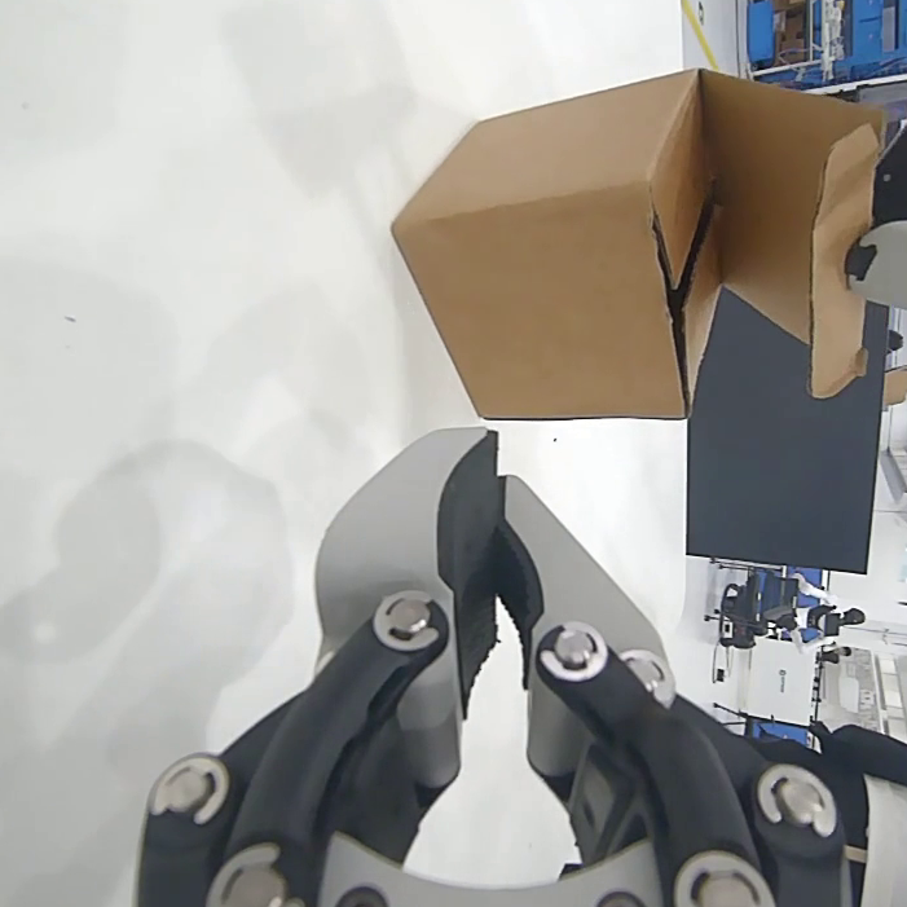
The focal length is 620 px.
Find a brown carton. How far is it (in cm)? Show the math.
Pixel: (571, 250)
Opposite edges: (400, 246), (852, 243)
Size in the image = √((852 − 400)² + (246 − 243)²) = 452 px
True size ≈ 13.4 cm
Distance from the camera = focal length × true size / size in the image = 620 × 13.4 / 452 = 18.4 cm
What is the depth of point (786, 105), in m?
0.175
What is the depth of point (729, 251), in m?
0.226
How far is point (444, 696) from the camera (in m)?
0.088
